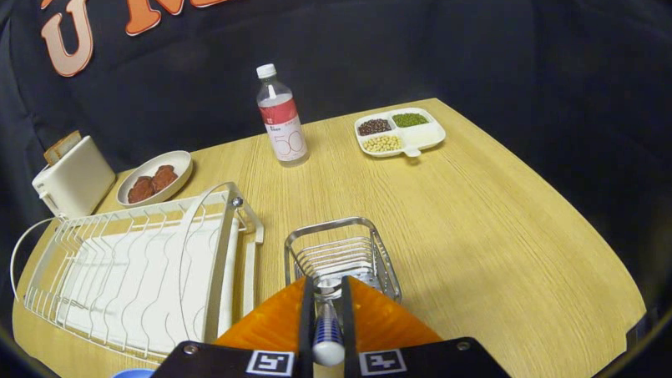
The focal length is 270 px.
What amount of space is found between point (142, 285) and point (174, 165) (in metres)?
0.324

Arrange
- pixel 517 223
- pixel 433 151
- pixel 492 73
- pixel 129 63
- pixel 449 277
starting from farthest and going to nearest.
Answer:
pixel 492 73 → pixel 129 63 → pixel 433 151 → pixel 517 223 → pixel 449 277

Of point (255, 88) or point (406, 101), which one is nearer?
point (255, 88)

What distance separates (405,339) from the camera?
85mm

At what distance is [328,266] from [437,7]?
2.127 ft

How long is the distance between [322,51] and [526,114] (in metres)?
0.603

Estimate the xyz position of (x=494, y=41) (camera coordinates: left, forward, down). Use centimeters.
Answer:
(-41.8, 51.6, -42.3)

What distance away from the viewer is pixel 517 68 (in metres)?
0.561

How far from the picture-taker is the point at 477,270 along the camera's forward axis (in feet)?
0.767

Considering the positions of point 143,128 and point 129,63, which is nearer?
point 129,63

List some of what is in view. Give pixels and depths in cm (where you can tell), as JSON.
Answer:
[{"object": "orange plate", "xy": [271, 330], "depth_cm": 9.2}, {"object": "wooden table", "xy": [501, 249], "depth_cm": 24.5}, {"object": "white dish rack", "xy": [133, 270], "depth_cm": 28.3}, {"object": "spoon", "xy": [328, 340], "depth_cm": 9.0}, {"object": "red label", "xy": [281, 118], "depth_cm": 38.5}, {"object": "small wire basket", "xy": [341, 256]}]

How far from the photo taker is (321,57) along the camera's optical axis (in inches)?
20.99

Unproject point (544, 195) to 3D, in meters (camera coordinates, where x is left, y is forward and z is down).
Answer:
(-0.276, 0.285, 0.017)

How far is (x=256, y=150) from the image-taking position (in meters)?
0.507

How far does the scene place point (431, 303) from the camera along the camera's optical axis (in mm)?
219

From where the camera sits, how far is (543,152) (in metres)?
0.656

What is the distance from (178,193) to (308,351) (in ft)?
1.475

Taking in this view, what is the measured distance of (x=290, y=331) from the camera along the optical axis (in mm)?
92
